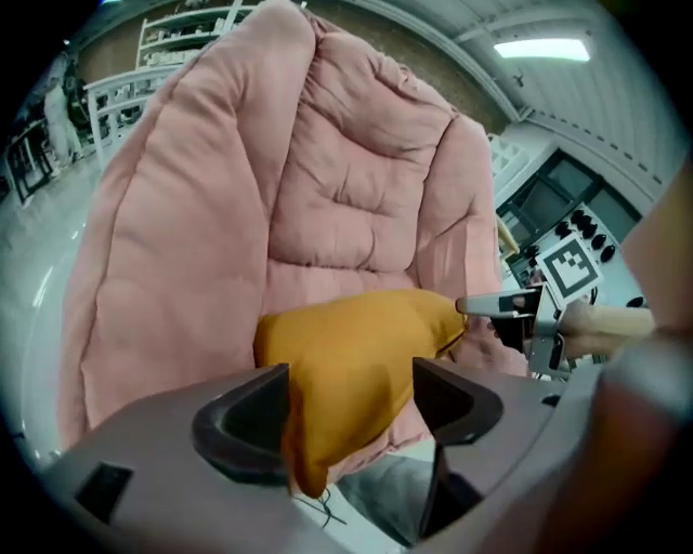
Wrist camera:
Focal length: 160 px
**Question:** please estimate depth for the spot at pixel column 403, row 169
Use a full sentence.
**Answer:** The spot at pixel column 403, row 169 lies at roughly 0.334 metres from the camera.

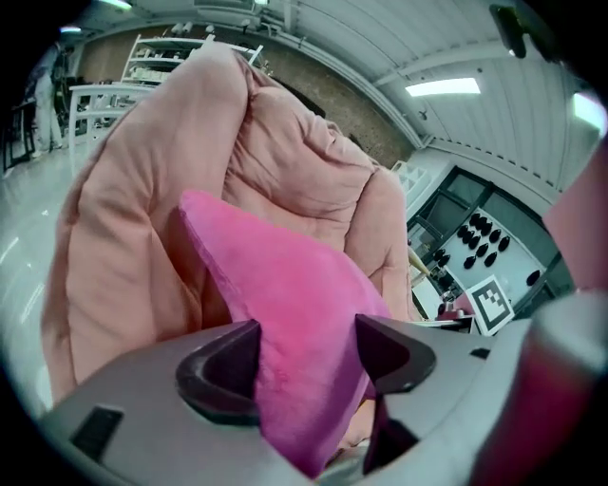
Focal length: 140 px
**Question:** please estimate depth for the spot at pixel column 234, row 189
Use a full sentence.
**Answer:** The spot at pixel column 234, row 189 lies at roughly 0.225 metres from the camera.

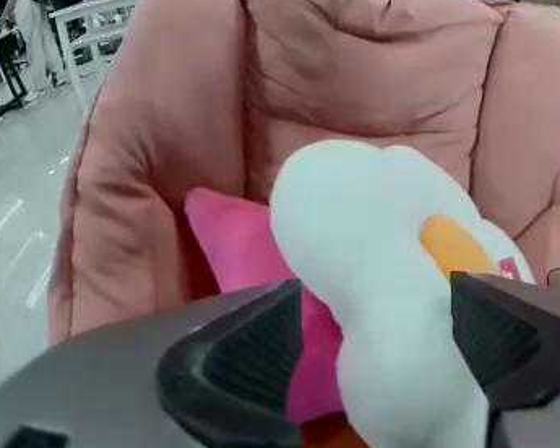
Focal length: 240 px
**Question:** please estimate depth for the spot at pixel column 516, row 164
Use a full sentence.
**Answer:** The spot at pixel column 516, row 164 lies at roughly 0.210 metres from the camera.

